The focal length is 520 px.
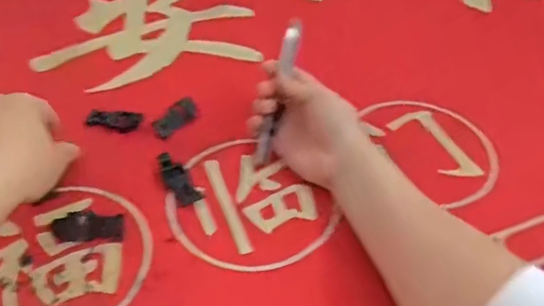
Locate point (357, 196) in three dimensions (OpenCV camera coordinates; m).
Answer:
(0.064, 0.032, 0.389)

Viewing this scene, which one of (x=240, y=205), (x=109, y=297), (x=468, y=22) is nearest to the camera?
(x=109, y=297)

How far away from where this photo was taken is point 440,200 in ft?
1.48

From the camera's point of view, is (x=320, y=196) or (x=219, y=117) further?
(x=219, y=117)

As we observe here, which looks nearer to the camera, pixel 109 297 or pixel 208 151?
pixel 109 297

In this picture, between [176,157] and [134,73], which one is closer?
[176,157]

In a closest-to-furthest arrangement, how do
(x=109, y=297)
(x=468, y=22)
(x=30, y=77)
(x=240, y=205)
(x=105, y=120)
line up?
1. (x=109, y=297)
2. (x=240, y=205)
3. (x=105, y=120)
4. (x=30, y=77)
5. (x=468, y=22)

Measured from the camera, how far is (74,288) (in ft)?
1.20

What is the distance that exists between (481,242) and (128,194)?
0.874 feet

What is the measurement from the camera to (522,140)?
24.11 inches

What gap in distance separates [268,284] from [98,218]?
0.13m

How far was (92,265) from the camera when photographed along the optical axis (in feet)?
1.24

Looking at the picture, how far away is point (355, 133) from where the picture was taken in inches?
15.97

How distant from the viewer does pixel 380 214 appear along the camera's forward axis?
37.4 cm

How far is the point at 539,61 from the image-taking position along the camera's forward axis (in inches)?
23.18

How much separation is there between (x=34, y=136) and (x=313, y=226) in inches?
8.24

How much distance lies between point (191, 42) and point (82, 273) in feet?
0.96

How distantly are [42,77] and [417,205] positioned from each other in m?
0.39

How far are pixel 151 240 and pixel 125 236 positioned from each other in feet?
0.07

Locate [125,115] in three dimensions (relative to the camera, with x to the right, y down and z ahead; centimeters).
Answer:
(-13.1, -3.3, 46.9)

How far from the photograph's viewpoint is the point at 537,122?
23.54 inches

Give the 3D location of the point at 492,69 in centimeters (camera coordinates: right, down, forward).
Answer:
(26.2, -10.0, 62.5)

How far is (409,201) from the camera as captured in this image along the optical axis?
36.6 centimetres
